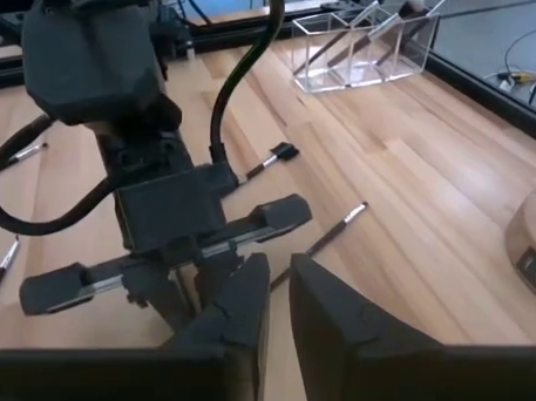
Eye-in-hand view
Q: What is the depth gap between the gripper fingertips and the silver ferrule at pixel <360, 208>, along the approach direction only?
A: Roughly 23.2 centimetres.
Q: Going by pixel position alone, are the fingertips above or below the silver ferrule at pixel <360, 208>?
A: Below.
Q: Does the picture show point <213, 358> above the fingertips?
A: No.
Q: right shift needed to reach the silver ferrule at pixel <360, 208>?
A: Yes
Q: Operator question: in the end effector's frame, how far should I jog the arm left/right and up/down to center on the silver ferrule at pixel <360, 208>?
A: 9.7 centimetres to the right, then 7.1 centimetres down.
